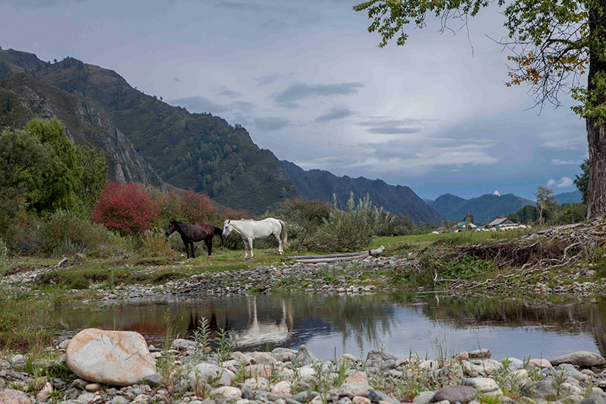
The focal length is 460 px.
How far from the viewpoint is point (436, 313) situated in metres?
8.58

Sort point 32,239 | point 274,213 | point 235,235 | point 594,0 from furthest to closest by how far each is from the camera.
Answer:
point 274,213
point 235,235
point 32,239
point 594,0

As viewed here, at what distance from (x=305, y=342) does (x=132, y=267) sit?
1225 cm

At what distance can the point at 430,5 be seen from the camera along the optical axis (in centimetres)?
1552

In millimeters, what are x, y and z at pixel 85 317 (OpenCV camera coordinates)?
(-4892, 2595, 10336)

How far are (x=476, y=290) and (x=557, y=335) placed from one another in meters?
4.28

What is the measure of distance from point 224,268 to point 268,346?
9.74 metres

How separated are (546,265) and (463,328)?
203 inches

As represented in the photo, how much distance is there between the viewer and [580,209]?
1986 inches

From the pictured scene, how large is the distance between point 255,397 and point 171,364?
1.04 meters

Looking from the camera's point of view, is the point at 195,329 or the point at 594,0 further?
the point at 594,0

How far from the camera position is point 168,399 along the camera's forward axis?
395cm

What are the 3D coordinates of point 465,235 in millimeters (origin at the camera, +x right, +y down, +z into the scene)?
(5445, 1117, 15367)

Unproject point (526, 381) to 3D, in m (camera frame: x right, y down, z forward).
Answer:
(2.04, 1.64, 4.18)

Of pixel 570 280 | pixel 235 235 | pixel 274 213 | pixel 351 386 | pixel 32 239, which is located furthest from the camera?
pixel 274 213

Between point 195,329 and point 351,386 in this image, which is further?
point 195,329

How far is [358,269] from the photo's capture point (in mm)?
14578

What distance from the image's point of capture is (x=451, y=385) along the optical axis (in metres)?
3.93

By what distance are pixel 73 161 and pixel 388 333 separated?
127 feet

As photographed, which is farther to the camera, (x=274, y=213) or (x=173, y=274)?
(x=274, y=213)

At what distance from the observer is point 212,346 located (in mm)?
6840

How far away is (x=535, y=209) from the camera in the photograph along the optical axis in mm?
76875

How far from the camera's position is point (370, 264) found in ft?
48.5
